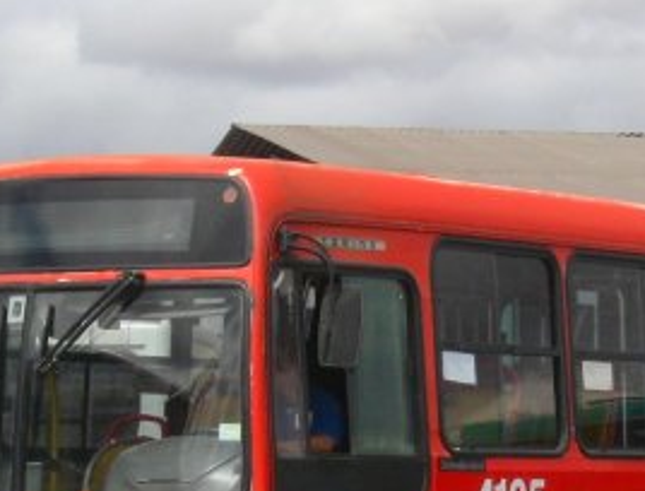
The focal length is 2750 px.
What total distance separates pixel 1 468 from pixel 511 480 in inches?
94.0

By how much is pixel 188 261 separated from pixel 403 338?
1120 millimetres

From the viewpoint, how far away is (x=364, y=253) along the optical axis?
12.0m

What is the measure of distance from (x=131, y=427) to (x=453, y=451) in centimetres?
161

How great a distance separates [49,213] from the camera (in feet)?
39.3

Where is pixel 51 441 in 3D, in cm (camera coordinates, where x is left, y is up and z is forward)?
(113, -82, 1156)

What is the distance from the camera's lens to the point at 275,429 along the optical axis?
37.2 feet

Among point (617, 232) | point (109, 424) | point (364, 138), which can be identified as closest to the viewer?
point (109, 424)

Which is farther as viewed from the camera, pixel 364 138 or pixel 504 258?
pixel 364 138

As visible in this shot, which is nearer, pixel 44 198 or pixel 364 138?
pixel 44 198

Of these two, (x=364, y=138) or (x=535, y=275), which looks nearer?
(x=535, y=275)

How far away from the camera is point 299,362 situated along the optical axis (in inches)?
454

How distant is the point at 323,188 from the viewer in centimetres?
1188

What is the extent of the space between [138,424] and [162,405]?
0.42 feet

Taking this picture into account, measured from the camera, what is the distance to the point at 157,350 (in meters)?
11.5

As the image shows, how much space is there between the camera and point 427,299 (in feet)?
40.2

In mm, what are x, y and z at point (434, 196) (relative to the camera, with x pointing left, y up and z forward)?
(-507, 224, 12500)

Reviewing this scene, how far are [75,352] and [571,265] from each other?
108 inches

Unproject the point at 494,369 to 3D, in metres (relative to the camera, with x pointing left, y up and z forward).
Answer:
(-0.79, -0.57, 12.59)

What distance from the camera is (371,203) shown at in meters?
12.1

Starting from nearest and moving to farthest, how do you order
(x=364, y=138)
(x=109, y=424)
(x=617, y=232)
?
(x=109, y=424) < (x=617, y=232) < (x=364, y=138)

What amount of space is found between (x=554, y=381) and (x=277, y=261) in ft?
6.55

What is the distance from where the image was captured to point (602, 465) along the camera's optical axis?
43.1 ft
